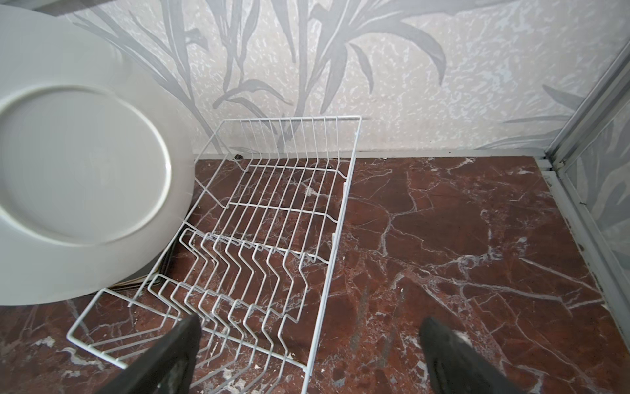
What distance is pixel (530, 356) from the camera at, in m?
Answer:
0.273 m
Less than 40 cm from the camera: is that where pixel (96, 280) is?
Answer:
yes
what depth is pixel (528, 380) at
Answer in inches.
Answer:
10.3 in
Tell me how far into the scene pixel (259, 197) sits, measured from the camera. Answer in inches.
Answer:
20.7 in
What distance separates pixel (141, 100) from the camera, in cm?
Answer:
20.0 cm
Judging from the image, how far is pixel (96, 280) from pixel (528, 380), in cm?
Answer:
46.3 cm
